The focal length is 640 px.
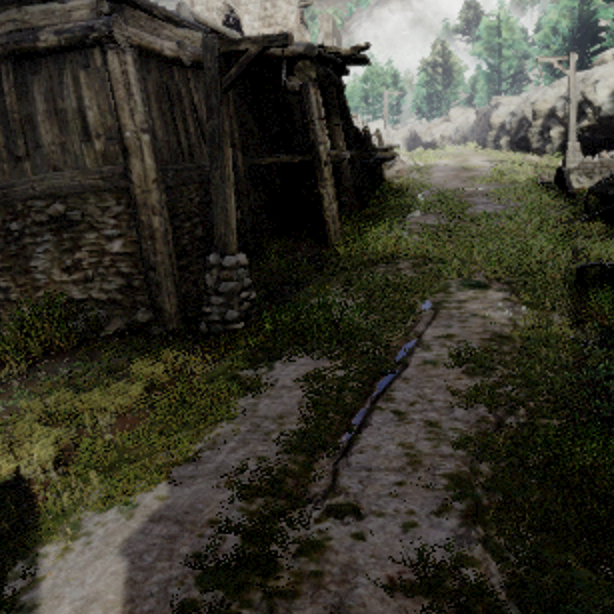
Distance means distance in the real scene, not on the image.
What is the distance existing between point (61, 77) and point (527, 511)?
983 centimetres

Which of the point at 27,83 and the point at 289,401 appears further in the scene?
the point at 27,83

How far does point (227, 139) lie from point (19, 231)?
4220 millimetres

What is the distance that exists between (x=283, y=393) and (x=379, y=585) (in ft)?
11.2

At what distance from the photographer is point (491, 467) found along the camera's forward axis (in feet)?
20.2

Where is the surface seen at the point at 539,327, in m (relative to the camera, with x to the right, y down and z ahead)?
(3.42, 0.26, 9.37)

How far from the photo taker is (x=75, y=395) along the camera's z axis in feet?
27.8

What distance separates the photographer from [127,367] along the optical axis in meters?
9.68

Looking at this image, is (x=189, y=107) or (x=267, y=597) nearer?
(x=267, y=597)

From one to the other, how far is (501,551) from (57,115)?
9.70 metres

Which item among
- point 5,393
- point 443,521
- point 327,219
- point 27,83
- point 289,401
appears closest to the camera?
point 443,521

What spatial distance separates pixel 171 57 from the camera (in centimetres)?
1233

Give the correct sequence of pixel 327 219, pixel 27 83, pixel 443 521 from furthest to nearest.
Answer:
pixel 327 219, pixel 27 83, pixel 443 521

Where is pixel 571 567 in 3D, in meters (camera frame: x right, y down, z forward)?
(1.99, 1.93, 4.99)

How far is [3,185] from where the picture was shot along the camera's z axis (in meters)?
11.4

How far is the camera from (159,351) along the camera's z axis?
10.1 metres

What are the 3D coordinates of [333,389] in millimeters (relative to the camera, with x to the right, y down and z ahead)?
(330, 975, 8058)

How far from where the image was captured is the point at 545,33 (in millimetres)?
62917

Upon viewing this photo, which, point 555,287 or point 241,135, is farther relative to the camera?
point 241,135

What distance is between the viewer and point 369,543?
5354 millimetres

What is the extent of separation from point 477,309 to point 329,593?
20.9 feet

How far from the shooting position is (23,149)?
1110 centimetres

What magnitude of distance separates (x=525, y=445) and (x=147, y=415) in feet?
14.5
